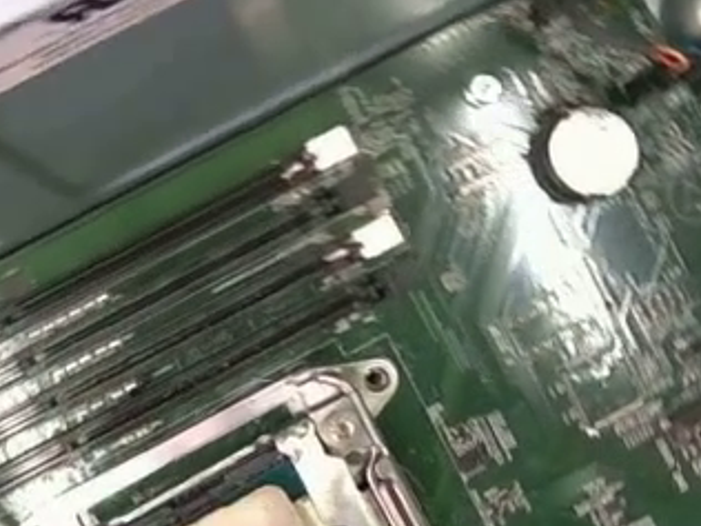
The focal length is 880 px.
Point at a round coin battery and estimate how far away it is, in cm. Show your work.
Position in the image: (586, 149)
Opposite edges: (529, 155), (639, 155)
Apparent span = 639 − 529 = 110 px
True span ≈ 2.4 cm
Distance = focal length × true span ÷ apparent span = 880 × 2.4 ÷ 110 = 19.2 cm
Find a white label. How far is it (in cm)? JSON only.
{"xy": [89, 18], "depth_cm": 8.9}
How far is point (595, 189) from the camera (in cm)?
19.7
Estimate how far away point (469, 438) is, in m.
0.20
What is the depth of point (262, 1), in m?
0.12
